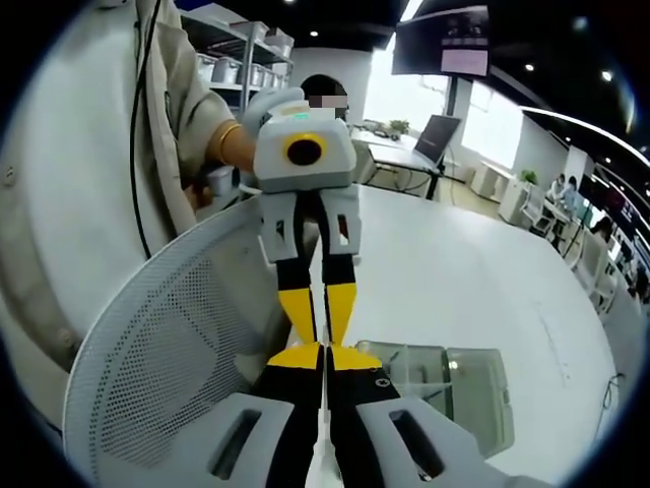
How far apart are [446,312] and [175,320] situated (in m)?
0.387

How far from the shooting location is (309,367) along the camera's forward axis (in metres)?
0.081

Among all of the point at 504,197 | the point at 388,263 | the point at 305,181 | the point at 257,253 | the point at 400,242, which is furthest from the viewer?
the point at 504,197

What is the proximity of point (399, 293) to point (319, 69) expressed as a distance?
16.573 ft

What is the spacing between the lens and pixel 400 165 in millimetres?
724

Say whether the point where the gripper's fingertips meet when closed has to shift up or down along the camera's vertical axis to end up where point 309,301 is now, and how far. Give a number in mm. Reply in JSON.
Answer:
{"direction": "up", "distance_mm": 27}

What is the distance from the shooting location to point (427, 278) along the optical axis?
0.383 meters

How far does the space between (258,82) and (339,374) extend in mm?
2720

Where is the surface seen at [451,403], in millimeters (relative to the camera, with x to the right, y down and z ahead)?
(137, 169, 159)

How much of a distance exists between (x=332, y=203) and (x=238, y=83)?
2.108 meters

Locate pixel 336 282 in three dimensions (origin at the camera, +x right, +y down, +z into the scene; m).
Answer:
(0.007, 0.023, 0.143)

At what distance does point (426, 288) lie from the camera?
36.1 cm

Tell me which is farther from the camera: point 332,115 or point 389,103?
point 389,103

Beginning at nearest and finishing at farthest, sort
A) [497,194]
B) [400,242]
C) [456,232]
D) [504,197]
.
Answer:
[400,242]
[456,232]
[504,197]
[497,194]

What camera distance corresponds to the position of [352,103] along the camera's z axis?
12.443 feet

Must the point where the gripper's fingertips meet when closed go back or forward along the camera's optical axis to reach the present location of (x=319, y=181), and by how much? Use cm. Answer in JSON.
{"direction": "forward", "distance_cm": 3.4}

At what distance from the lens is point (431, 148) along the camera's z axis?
0.764 metres

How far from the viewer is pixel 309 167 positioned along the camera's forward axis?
0.143m

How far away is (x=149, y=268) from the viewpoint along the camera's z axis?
0.141 metres

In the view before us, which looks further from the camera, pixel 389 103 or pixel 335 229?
pixel 389 103

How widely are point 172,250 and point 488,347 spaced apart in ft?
1.486

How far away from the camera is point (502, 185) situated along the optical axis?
3142mm

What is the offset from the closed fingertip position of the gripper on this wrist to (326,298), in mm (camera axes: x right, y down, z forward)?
(-4, -28, 17)

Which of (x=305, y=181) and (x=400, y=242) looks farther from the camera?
(x=400, y=242)

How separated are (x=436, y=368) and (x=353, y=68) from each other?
5058mm

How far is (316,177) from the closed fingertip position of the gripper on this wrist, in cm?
11.9

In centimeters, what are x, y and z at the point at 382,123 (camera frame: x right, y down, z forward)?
(90.5, -200.4, 294.7)
